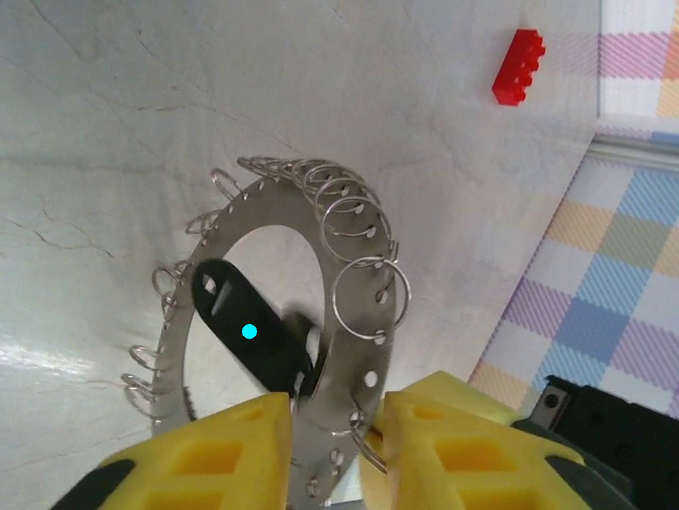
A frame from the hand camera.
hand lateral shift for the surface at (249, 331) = 1.1 in left.
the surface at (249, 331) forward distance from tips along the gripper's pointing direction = 1.7 in.
